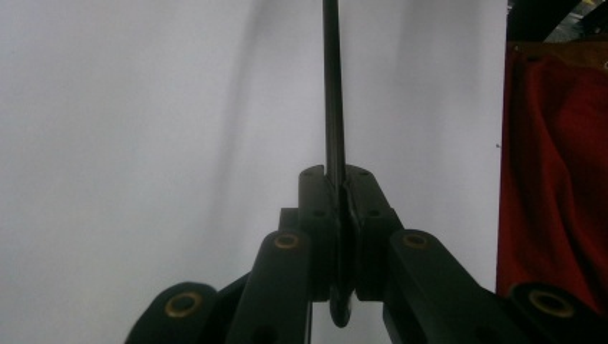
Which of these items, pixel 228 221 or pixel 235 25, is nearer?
pixel 228 221

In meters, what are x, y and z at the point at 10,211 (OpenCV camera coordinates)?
(-0.131, 0.018, 0.138)

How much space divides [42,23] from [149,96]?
0.240 ft

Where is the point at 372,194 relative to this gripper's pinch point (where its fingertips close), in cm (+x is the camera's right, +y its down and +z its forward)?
(1.0, -0.1, -2.4)

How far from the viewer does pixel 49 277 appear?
0.132m

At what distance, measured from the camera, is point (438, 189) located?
6.62 inches

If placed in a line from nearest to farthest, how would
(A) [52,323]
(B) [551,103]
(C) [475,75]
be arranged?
(A) [52,323]
(C) [475,75]
(B) [551,103]

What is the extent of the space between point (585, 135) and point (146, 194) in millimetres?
297

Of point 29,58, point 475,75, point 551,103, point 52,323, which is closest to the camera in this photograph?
point 52,323

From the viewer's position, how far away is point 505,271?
220 mm

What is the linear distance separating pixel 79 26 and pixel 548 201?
0.310 meters

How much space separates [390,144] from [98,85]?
0.159 meters

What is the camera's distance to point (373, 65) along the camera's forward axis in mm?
188

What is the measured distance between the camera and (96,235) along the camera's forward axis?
14.0 centimetres

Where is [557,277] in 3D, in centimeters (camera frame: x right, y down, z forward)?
(16.7, 7.0, 20.4)

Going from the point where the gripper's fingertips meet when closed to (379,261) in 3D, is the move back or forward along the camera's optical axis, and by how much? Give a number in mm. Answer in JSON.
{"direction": "back", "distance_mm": 35}

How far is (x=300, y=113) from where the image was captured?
0.172 metres

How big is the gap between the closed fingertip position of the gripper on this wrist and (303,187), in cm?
2.0

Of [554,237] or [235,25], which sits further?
[554,237]

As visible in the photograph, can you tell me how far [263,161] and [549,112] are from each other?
0.239 meters

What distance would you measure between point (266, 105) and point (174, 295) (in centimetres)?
12.7

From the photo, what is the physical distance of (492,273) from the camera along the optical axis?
0.516 feet

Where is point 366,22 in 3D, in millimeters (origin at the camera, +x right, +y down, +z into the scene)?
(39, -96, 198)

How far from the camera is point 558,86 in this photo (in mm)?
261

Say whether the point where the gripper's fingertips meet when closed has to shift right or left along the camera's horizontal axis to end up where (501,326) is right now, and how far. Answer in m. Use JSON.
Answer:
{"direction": "right", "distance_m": 0.022}

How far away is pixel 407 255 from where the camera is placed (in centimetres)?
6.6

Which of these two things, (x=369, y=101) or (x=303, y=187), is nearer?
(x=303, y=187)
